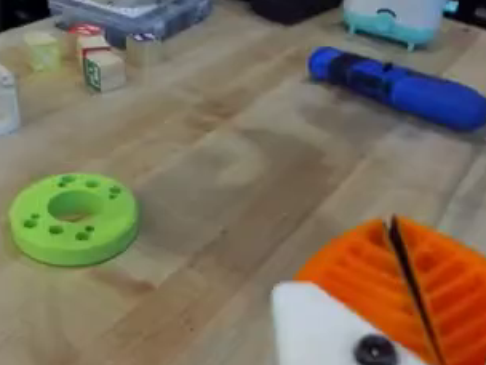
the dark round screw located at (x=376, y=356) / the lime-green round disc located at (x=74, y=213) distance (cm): 36.1
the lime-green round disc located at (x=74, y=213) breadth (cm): 8.6
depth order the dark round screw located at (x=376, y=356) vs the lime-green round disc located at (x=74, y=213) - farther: lime-green round disc
